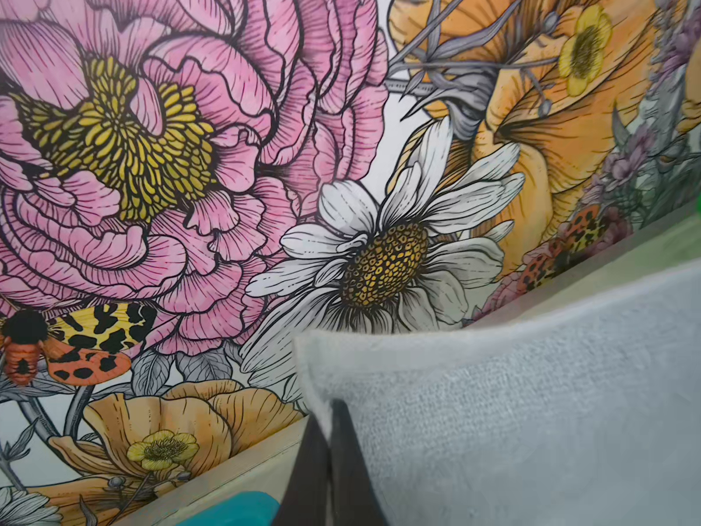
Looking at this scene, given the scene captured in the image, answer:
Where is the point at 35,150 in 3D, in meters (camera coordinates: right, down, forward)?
(-0.183, -0.061, 0.156)

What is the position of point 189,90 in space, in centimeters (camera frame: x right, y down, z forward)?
(-10.0, -10.0, 17.3)

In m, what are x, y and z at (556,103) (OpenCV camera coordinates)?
(0.195, -0.143, 0.292)

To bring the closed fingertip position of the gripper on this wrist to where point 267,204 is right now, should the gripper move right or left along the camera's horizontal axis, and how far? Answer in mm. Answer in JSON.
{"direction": "left", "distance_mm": 58}

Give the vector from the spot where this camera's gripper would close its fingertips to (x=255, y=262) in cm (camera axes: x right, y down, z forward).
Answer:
(-7.3, -4.9, 14.9)

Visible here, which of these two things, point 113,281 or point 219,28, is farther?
point 113,281

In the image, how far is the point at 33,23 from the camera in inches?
5.28

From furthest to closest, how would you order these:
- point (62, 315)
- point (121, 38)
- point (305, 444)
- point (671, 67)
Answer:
point (671, 67) > point (62, 315) > point (121, 38) > point (305, 444)

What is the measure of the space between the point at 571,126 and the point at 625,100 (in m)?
0.072

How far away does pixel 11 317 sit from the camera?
0.622 feet

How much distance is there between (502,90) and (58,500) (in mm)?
551

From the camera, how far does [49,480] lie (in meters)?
0.262

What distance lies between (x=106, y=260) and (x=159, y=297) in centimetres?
4.5

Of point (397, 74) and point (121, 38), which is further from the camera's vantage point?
point (397, 74)

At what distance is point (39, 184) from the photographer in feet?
0.537

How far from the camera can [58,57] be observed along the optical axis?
0.469 ft

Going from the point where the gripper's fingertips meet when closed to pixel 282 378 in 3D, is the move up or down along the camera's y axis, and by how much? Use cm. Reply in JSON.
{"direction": "down", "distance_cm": 6.9}

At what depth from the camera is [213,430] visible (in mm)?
314

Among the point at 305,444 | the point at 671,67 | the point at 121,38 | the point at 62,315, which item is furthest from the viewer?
the point at 671,67

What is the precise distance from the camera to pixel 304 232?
0.818 ft

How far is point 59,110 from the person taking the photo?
0.501 feet

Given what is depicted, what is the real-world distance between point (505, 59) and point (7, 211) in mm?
370

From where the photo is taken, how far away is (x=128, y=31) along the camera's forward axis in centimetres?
15.0

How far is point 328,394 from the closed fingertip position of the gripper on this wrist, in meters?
0.009

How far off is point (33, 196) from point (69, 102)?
5.9 centimetres

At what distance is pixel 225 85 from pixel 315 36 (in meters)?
0.066

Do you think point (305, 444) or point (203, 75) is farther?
point (203, 75)
